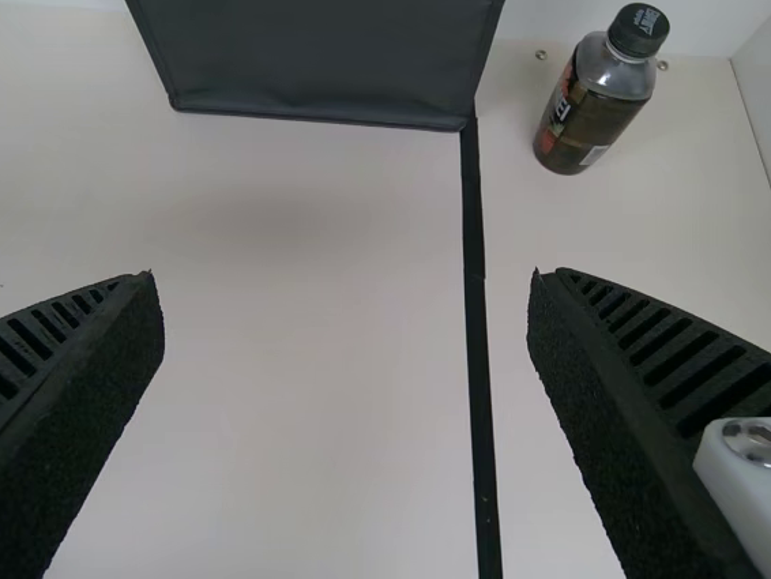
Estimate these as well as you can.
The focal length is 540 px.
> How long is the bottle at its longest point?
166mm
> How wide must the gripper open to fit around the bottle?
72mm
